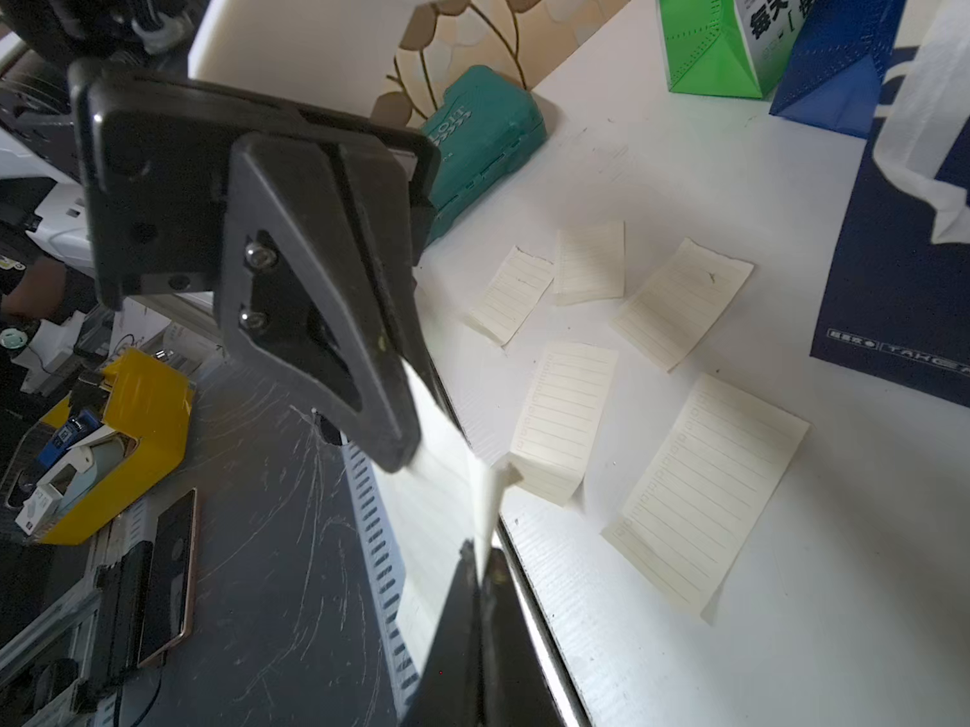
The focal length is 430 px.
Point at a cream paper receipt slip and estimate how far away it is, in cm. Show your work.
Location: (692, 509)
Edges: (648, 579), (760, 400)
Apparent size = sqrt((760 - 648)^2 + (579 - 400)^2) = 211 px
Actual size ≈ 13.8 cm
Distance from the camera = focal length * actual size / apparent size = 430 * 13.8 / 211 = 28.1 cm
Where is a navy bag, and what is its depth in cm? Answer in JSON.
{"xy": [842, 49], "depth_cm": 32.3}
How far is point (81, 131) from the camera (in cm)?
11.7
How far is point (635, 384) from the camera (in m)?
0.351
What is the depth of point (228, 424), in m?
0.622
